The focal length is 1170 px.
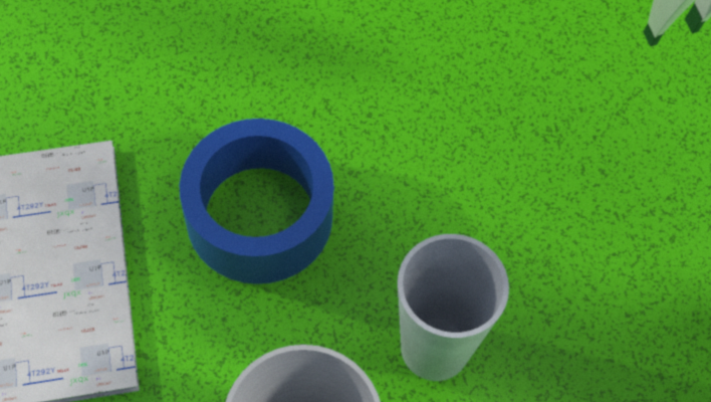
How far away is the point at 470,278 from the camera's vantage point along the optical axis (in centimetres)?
73.0

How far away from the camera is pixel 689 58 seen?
2.935ft

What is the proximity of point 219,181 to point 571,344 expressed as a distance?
269 mm

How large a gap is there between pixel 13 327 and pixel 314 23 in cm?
31.9

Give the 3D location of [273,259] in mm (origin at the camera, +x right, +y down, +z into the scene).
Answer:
(-54, 39, 769)

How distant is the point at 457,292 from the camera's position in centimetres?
75.3

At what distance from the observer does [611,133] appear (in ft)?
2.833

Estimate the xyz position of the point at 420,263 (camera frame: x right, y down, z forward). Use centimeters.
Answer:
(3.9, 3.8, 71.2)

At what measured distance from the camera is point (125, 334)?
77.3 cm

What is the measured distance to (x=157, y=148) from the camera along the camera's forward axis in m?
0.846

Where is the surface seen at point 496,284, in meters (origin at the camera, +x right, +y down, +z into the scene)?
(0.084, 0.050, 0.700)

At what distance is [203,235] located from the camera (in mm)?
764

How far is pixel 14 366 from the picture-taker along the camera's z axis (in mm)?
760

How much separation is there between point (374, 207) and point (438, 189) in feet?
0.159

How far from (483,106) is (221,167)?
7.95 inches

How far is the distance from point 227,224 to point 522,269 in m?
0.208

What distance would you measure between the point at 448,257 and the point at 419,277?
2.4 cm

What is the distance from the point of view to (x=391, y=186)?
2.751 feet
